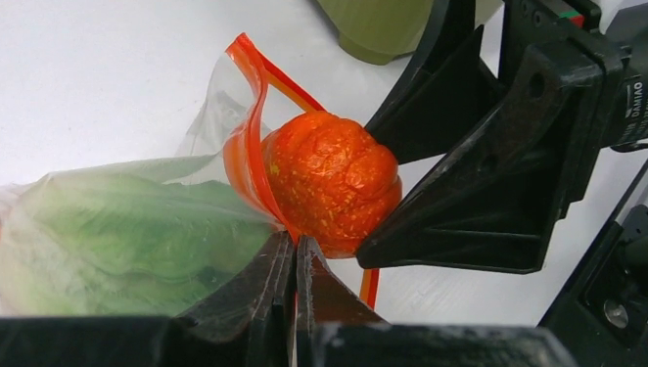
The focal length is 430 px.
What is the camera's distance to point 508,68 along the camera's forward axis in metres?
0.199

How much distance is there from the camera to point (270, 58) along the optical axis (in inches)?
18.74

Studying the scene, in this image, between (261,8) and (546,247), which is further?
(261,8)

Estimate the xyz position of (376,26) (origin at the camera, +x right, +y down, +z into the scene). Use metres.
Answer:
(0.056, -0.170, 0.467)

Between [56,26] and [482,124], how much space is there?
42.3cm

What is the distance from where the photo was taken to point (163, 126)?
15.50 inches

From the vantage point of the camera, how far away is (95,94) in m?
0.386

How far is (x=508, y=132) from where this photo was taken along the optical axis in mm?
154

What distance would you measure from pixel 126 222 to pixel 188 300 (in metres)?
0.071

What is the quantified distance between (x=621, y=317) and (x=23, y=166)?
0.592m

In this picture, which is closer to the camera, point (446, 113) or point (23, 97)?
point (446, 113)

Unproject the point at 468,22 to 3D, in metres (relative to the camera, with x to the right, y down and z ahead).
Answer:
(0.067, -0.075, 0.202)

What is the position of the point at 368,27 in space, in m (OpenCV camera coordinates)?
(0.048, -0.171, 0.473)

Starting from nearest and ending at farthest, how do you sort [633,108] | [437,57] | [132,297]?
[633,108] → [437,57] → [132,297]

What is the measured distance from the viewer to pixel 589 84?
0.130 meters

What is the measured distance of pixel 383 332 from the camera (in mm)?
33

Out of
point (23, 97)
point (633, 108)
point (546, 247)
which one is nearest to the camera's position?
point (633, 108)

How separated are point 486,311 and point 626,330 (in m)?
0.168

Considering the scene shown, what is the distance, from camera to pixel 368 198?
7.99 inches

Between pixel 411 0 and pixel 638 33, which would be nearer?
pixel 638 33

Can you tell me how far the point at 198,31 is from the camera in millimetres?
461

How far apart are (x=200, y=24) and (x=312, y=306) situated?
1.483 feet

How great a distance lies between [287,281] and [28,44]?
0.417 metres
